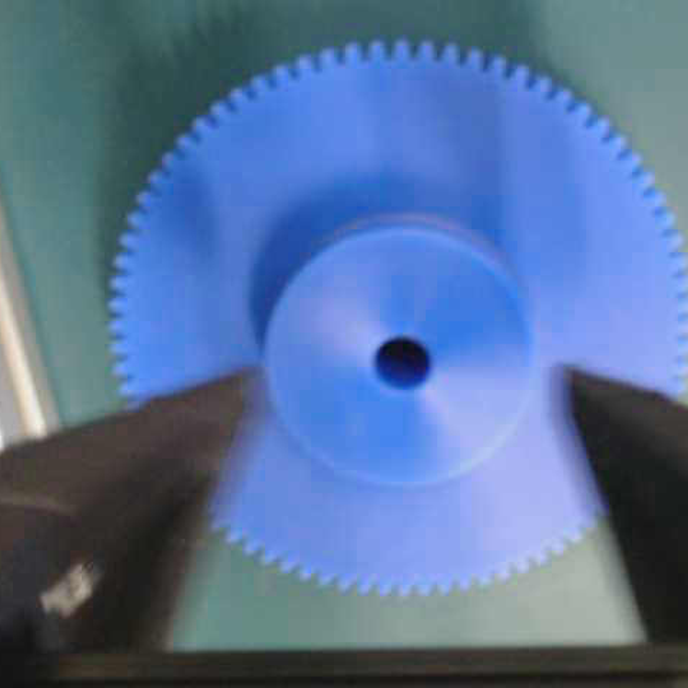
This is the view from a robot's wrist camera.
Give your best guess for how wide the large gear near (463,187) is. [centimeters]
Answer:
Around 9.9 cm, I'd say.
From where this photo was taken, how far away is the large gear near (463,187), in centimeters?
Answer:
18.7 cm or so.
